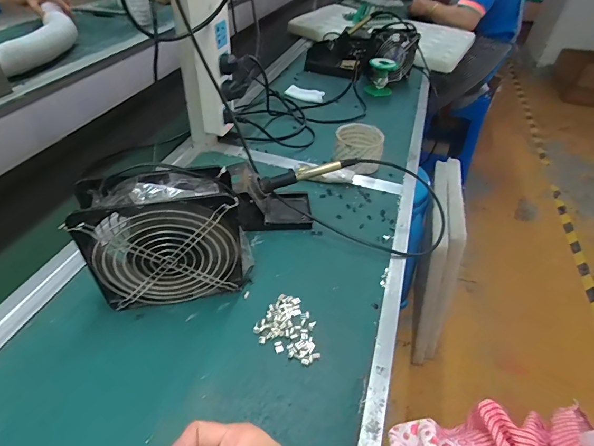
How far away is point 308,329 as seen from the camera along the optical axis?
15.61 inches

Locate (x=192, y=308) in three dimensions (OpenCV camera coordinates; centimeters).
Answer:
(-12.1, 9.9, 41.0)

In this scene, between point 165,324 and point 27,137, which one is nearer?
point 165,324

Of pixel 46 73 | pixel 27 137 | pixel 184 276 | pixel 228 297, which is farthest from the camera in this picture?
pixel 46 73

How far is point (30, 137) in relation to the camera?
0.574 m

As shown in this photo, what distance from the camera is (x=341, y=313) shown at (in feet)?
1.368

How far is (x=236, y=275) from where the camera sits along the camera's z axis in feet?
1.362

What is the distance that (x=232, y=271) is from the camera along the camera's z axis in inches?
16.07

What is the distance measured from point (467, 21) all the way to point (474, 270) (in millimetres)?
1013

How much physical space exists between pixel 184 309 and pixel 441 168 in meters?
0.883

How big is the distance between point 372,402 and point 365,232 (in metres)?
0.238

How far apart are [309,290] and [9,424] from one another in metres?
0.313

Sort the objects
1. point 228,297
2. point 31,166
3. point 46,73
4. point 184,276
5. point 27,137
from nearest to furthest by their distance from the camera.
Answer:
1. point 184,276
2. point 228,297
3. point 27,137
4. point 31,166
5. point 46,73

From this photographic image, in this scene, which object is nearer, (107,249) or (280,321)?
(107,249)

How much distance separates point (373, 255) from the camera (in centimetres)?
48.3

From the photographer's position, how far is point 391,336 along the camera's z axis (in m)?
0.397

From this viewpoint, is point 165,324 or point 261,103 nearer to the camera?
point 165,324

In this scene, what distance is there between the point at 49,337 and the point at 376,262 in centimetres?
39.1

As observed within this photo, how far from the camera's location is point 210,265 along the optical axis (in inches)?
15.16

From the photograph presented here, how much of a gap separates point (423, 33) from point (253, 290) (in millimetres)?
1199

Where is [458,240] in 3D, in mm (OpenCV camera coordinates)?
(379, 40, 832)

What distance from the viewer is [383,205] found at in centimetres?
56.7

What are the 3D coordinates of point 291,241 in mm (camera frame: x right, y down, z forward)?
(-8, 27, 501)
